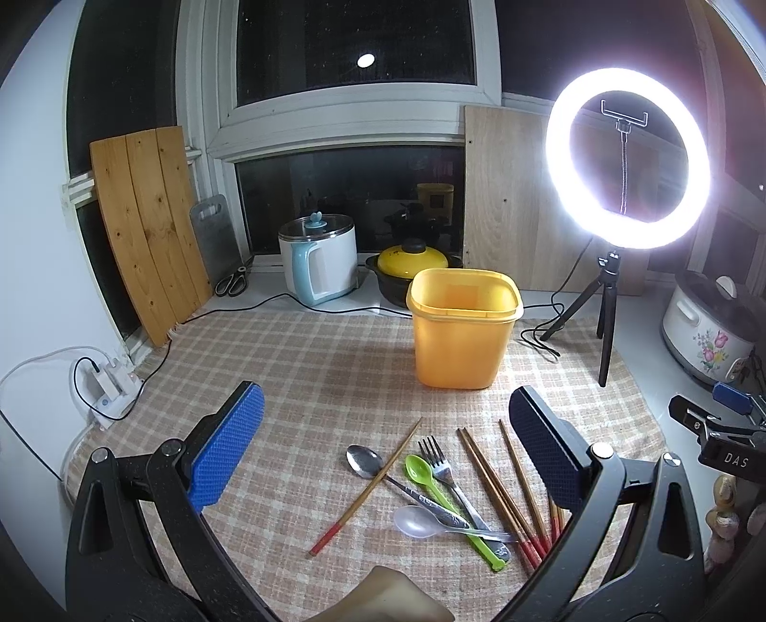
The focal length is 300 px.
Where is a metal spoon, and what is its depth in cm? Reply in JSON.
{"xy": [364, 462], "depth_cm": 30.2}
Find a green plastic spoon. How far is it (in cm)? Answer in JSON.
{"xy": [430, 483], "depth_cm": 27.8}
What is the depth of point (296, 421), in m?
0.363
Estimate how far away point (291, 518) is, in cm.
24.4
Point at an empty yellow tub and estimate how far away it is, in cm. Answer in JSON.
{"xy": [463, 329], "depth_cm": 33.6}
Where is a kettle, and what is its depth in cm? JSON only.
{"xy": [321, 260], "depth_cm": 56.9}
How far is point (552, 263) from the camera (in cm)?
60.8
